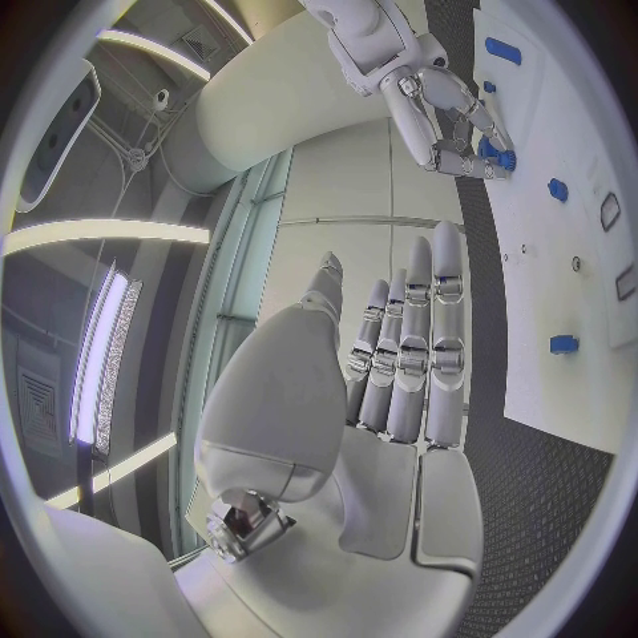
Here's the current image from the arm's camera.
Query: What's farther from the viewpoint: the spot at (245, 174) or the spot at (303, 125)?
Result: spot at (245, 174)
Query: How far is the spot at (245, 174) located from the spot at (303, 125), in centimeters? Leave out the unit.
Result: 93
Query: Camera distance of the spot at (297, 129), in centimeters? Leave out the unit.
Result: 110
